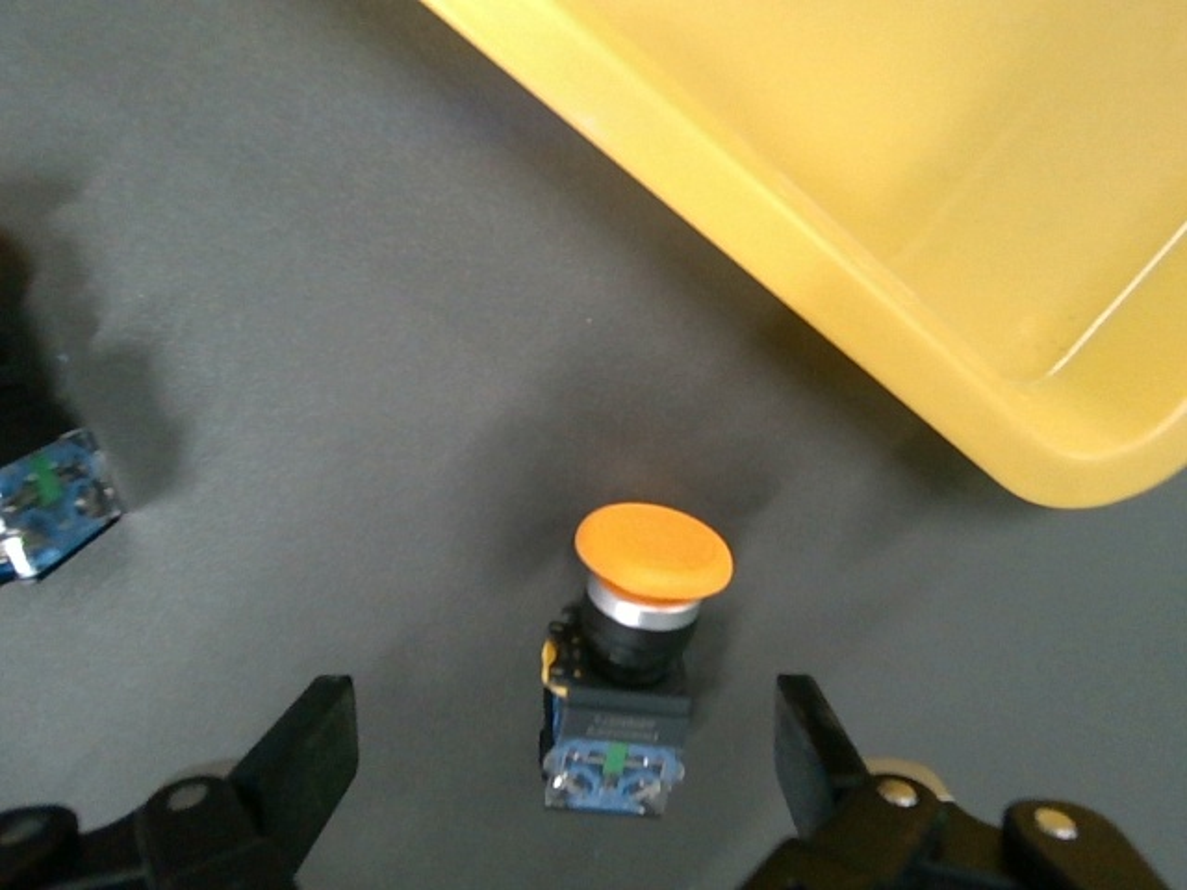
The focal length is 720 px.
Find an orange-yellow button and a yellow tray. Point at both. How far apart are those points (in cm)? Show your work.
Orange-yellow button: pixel (650, 551), depth ≈ 16.1 cm
Yellow tray: pixel (950, 177), depth ≈ 17.3 cm
Gap in the image plane ≈ 11.6 cm
Depth gap = 17.3 − 16.1 = 1.2 cm
Distance = √(gap in the image plane² + depth gap²) = √(11.6² + 1.2²) = 11.7 cm
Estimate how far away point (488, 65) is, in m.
0.16
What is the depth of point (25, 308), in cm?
16.0
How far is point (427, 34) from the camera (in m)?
0.15
